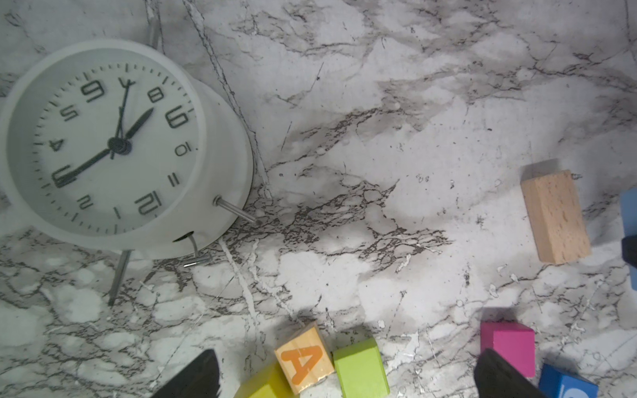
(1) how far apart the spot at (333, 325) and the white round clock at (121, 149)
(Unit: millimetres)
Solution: 159 millimeters.
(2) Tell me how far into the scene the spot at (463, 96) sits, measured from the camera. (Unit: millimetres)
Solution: 196 millimeters.
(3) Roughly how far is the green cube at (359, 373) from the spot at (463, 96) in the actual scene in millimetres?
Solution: 201 millimeters.
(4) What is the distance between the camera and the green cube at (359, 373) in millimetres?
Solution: 162 millimeters.
